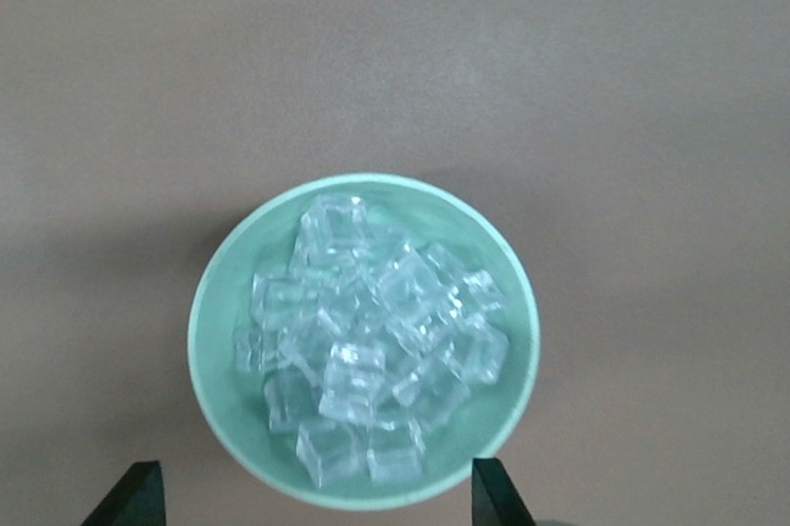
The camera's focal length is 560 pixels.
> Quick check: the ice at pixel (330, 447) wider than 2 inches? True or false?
False
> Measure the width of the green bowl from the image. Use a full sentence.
The real width of the green bowl is roughly 5.2 inches.
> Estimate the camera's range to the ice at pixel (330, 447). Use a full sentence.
The camera's distance to the ice at pixel (330, 447) comes out to 9.2 inches.
